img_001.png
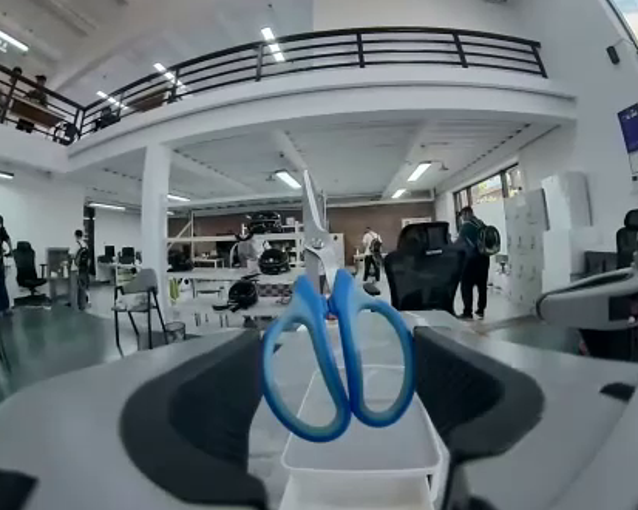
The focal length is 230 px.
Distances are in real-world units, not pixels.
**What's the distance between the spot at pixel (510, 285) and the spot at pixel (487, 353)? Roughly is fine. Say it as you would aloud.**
Four hundred thirty centimetres.

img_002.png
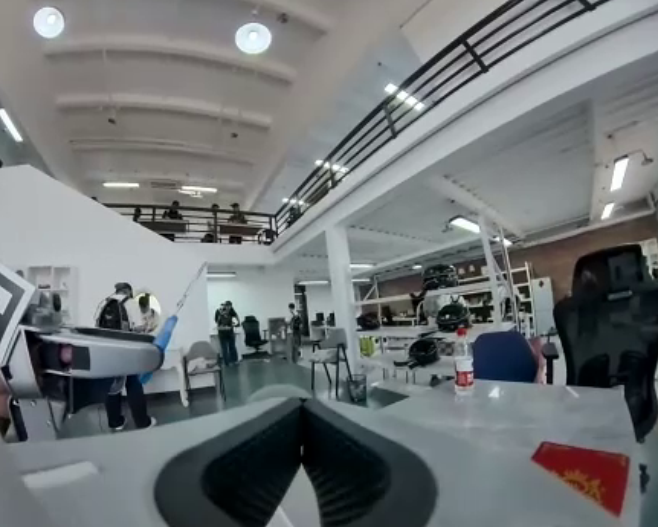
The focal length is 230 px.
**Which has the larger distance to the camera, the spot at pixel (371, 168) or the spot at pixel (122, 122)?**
The spot at pixel (122, 122).

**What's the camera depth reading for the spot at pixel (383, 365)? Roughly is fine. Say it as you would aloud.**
Two hundred sixty-four centimetres.

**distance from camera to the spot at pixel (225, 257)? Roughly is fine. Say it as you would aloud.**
Four hundred seventy-seven centimetres.

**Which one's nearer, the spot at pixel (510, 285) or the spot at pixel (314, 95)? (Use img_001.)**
The spot at pixel (314, 95).

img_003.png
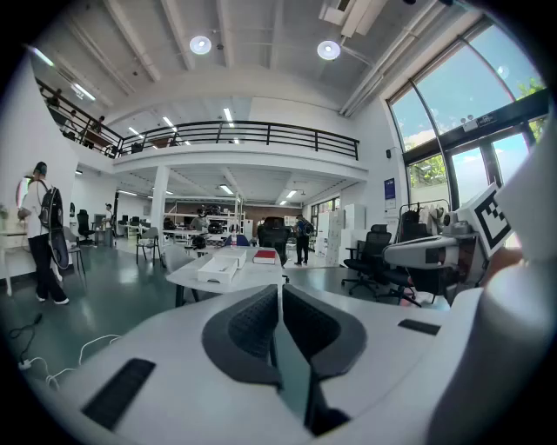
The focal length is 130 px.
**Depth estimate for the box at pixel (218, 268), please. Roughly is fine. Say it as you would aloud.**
Seventy-eight centimetres.

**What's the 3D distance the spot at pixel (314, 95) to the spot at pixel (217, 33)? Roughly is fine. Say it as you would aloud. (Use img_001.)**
Three hundred seventy-nine centimetres.

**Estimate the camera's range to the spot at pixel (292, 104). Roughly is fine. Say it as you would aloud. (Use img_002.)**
Four hundred eighty-three centimetres.

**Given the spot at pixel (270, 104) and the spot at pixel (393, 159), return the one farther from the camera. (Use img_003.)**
The spot at pixel (270, 104).

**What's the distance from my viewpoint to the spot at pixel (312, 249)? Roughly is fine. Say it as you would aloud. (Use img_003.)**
Six hundred eighteen centimetres.

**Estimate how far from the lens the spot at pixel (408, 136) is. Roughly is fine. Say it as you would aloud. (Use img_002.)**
Two hundred twenty-five centimetres.

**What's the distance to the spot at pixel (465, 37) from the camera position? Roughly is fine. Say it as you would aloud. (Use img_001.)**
One hundred eighty-seven centimetres.

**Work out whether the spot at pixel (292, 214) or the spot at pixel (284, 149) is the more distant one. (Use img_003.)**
The spot at pixel (292, 214).

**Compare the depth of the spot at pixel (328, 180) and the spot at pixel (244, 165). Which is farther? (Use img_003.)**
The spot at pixel (328, 180).

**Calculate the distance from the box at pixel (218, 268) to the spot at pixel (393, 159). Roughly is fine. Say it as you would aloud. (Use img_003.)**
Three hundred sixty-eight centimetres.

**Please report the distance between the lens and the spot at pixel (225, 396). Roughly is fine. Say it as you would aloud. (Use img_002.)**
Two hundred sixty-seven centimetres.

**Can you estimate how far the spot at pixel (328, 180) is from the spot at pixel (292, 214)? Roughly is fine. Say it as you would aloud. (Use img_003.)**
Two hundred forty centimetres.

